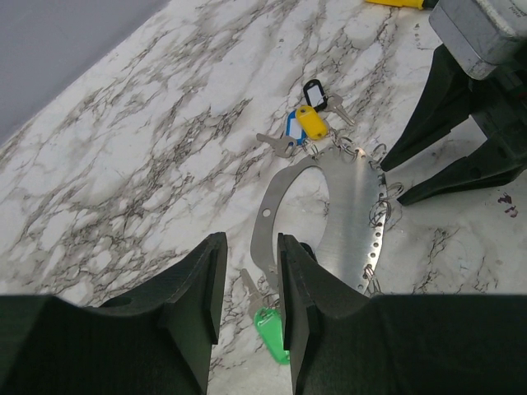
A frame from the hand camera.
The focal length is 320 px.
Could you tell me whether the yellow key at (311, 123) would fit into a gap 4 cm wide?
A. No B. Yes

B.

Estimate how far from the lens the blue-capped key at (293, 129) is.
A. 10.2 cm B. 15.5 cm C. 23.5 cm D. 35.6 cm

D.

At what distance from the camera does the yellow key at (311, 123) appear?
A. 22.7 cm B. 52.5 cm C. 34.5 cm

C.

